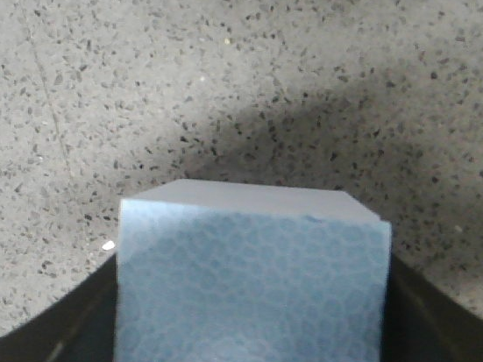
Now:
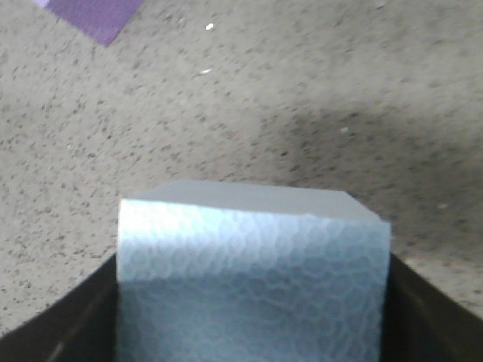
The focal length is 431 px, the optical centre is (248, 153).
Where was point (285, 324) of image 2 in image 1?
moved
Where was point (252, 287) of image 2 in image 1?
moved
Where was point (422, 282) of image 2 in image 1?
on the gripper
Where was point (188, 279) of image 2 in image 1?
moved
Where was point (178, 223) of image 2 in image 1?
moved
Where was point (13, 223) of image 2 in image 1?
out of view
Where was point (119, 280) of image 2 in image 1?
on the gripper
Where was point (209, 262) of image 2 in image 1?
moved
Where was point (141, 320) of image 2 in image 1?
moved
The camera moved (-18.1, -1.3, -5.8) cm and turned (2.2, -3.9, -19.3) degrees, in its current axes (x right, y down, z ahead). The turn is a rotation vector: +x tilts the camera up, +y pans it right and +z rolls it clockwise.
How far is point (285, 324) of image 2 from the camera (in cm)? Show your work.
Match in image 1: it moved, so can't triangulate
Depth by eye ≈ 8.9 cm
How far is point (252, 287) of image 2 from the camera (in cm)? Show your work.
Match in image 1: it moved, so can't triangulate
Depth by eye ≈ 8.9 cm
